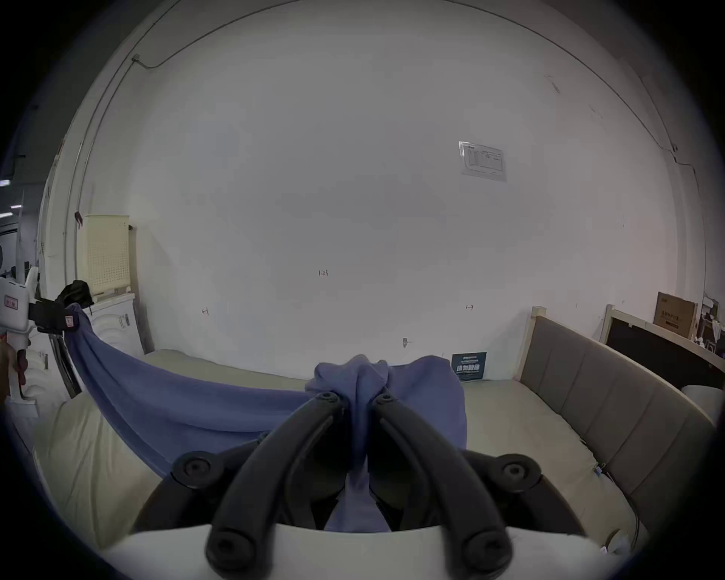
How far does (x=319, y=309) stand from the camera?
85.8cm

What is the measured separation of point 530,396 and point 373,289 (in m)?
0.797

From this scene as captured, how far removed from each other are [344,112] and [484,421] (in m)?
1.306

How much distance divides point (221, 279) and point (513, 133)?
5.126 ft

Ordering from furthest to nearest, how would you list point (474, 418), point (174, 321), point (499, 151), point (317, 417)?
point (174, 321) > point (499, 151) > point (474, 418) > point (317, 417)

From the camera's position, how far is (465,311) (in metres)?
0.835

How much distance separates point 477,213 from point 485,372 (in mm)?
724

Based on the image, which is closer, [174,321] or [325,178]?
[325,178]

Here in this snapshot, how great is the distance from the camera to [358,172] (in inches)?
30.03

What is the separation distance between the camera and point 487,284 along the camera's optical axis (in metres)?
0.812

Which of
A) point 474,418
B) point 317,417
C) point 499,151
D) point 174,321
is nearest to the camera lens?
point 317,417

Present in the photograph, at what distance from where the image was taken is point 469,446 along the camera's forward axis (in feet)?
1.523

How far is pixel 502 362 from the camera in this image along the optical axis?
861 millimetres

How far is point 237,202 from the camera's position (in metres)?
0.796

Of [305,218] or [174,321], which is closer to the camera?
[305,218]

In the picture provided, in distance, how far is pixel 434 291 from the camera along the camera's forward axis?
828mm

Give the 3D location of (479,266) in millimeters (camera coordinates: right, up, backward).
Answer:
(485, 98, -802)

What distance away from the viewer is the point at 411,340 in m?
0.864

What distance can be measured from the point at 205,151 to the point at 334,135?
2.274 ft

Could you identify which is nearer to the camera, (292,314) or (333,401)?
(333,401)

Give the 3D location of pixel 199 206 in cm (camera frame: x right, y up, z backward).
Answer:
(-79.7, 40.9, -80.4)

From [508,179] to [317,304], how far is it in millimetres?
1005

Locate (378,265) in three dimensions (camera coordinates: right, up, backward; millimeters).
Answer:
(60, 92, -821)
